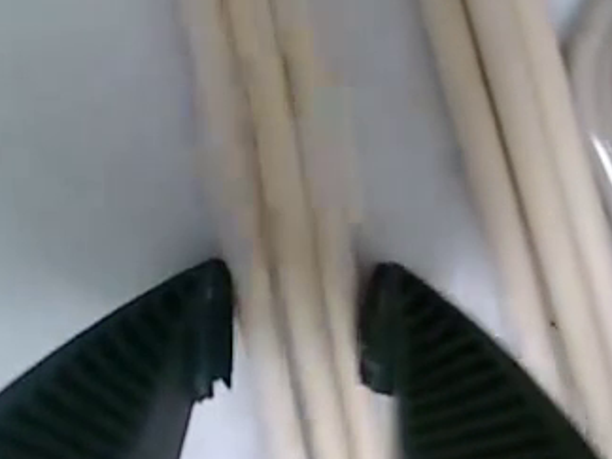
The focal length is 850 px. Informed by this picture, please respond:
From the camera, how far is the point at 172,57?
0.13 metres

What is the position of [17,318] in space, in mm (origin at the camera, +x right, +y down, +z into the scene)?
(-46, 14, 136)

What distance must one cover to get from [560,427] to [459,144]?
0.06 metres

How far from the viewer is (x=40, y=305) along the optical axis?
136 mm

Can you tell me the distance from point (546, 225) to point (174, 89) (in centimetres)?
6.3

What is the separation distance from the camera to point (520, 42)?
131mm

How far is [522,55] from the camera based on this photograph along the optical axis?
0.431 ft

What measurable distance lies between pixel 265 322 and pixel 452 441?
0.05 m

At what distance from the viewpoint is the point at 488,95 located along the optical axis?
13.5cm

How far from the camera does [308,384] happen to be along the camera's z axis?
138 mm

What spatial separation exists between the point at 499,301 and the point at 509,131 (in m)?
0.03

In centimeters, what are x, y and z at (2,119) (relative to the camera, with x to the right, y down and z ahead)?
(-4.6, -1.7, 12.7)

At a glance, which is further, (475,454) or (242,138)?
(242,138)

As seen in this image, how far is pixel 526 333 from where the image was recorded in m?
0.15

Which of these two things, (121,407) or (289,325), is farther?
(289,325)

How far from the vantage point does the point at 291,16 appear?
0.13m

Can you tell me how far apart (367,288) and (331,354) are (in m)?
0.01

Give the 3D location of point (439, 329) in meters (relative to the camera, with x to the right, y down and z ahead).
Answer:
(0.017, 0.013, 0.114)

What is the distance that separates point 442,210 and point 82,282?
6.0 centimetres

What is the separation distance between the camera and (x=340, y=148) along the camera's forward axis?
136mm
